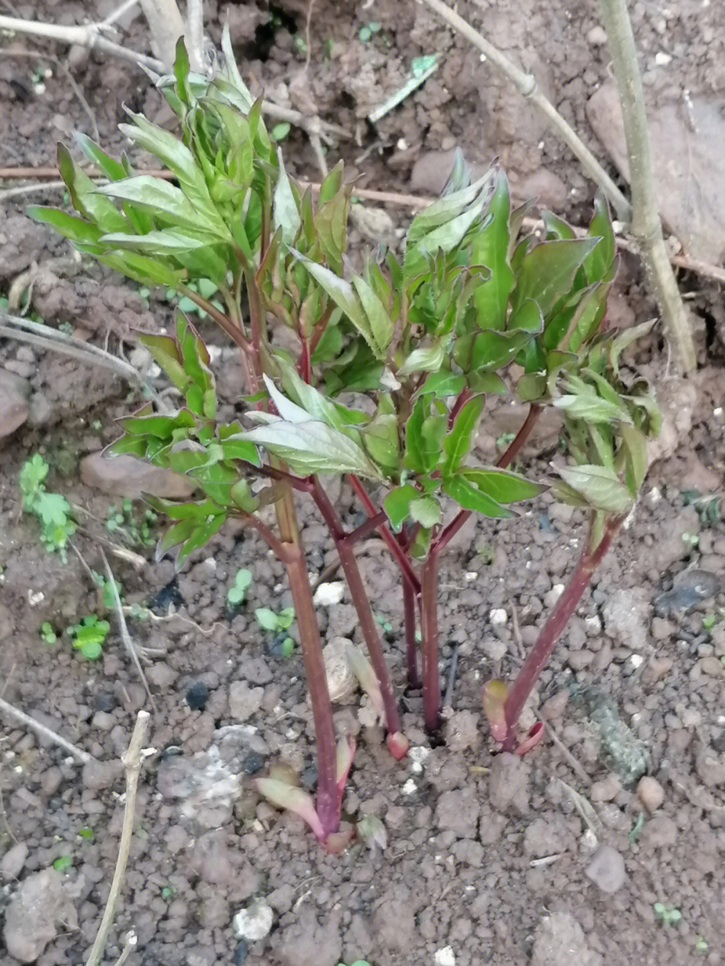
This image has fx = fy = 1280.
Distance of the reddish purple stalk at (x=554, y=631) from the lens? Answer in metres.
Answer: 0.54 m
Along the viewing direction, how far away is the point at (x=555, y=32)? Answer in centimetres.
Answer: 70 cm
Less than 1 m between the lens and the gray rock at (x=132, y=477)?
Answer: yep
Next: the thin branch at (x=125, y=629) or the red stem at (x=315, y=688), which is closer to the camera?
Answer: the red stem
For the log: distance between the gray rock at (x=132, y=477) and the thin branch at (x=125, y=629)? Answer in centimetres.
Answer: 8 cm
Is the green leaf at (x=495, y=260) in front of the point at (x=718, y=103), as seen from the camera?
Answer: yep
